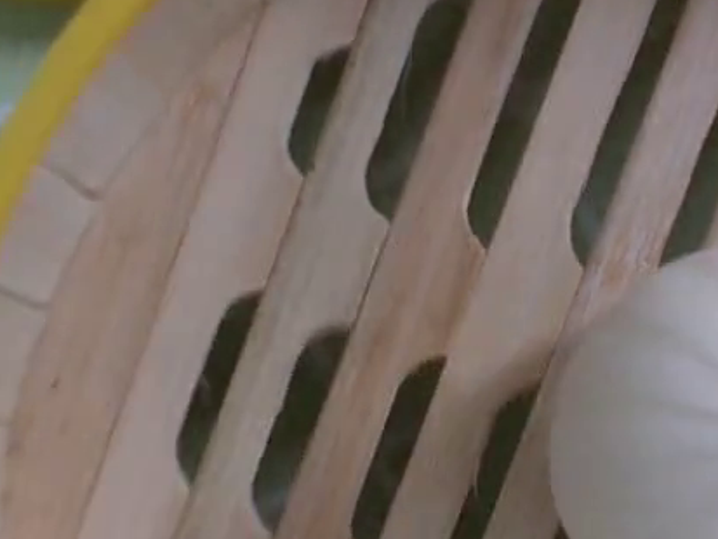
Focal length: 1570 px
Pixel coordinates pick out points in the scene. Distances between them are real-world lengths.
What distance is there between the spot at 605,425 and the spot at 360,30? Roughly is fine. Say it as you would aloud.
seven centimetres
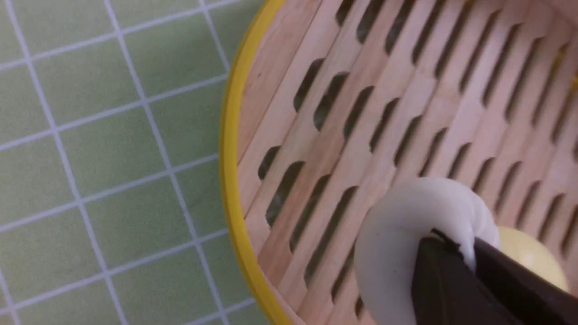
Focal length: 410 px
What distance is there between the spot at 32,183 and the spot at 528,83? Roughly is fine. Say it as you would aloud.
twenty-six centimetres
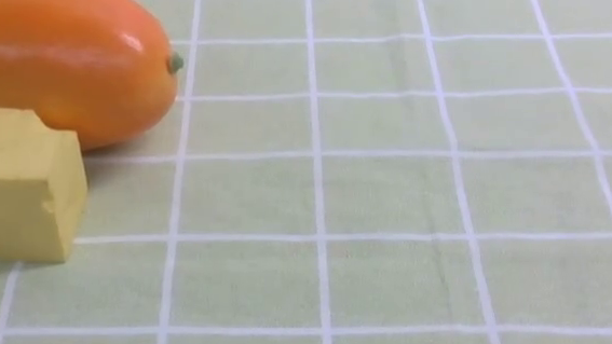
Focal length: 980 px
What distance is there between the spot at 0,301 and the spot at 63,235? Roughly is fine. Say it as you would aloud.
three centimetres
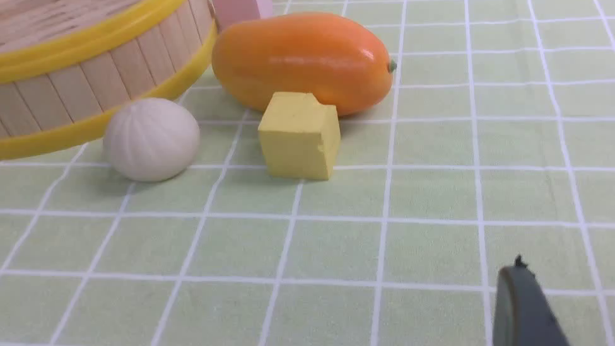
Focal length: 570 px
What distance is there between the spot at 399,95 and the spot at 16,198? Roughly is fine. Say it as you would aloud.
twenty-four centimetres
